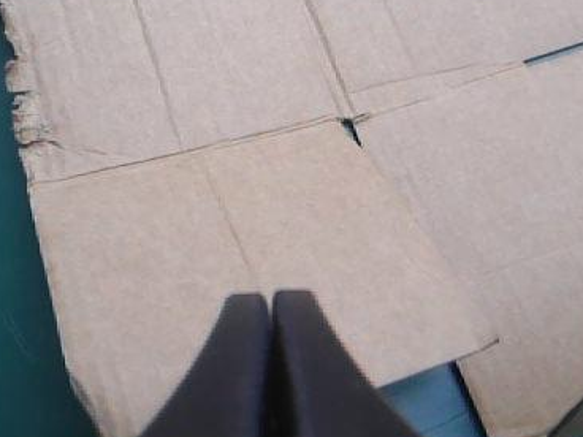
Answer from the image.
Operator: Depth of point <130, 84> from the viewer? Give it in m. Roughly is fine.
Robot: 0.24 metres
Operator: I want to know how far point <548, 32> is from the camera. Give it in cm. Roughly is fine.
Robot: 25 centimetres
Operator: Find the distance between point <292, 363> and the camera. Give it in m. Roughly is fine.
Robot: 0.09 metres
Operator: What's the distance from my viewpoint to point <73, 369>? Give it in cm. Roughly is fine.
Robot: 19 centimetres
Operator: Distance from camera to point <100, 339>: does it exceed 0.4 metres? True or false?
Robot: false
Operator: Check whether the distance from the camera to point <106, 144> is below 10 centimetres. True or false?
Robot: false
